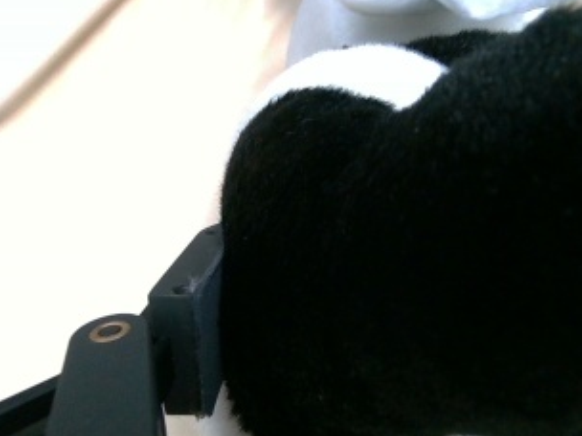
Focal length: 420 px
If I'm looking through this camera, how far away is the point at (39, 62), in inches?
Close to 11 in.
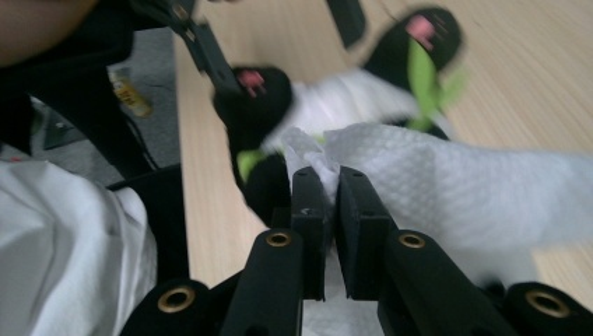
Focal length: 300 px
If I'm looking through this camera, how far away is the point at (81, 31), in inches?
Close to 14 in.
